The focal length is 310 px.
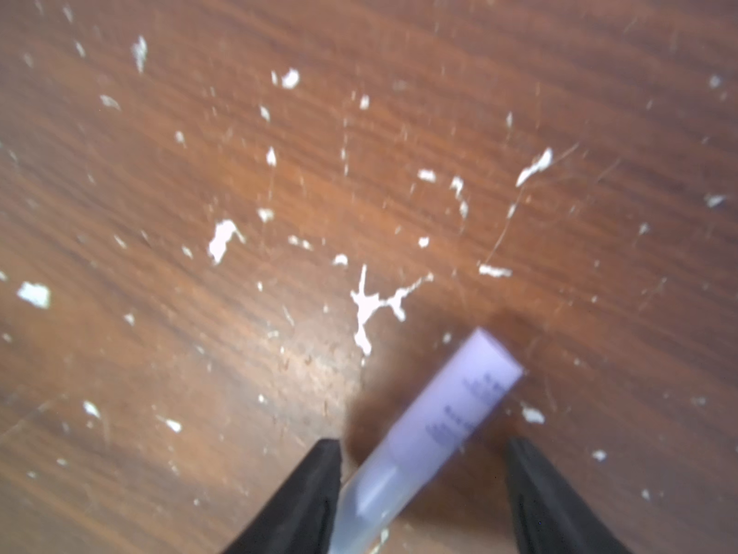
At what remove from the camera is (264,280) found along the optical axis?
11.6cm

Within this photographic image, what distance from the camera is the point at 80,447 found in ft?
0.448

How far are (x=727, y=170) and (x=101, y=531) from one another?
0.247m

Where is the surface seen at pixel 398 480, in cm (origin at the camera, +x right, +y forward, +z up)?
(0.9, 8.6, -5.3)

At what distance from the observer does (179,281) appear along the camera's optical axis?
125 millimetres

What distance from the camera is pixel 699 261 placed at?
8.0 cm

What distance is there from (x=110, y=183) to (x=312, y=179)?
0.265 feet

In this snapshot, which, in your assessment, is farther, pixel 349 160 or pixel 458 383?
pixel 349 160

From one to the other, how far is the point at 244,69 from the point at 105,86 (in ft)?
0.186

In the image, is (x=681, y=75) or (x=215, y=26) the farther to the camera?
(x=215, y=26)

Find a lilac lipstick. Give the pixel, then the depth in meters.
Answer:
[450, 413], 0.085 meters

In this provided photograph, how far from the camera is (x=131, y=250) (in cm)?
13.0

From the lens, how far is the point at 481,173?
96 millimetres

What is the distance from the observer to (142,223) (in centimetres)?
12.9

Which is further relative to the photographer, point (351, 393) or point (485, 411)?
point (351, 393)

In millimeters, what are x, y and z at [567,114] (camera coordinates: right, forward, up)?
(62, 89, 47)

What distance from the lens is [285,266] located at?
114 mm

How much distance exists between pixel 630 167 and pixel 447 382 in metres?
0.082
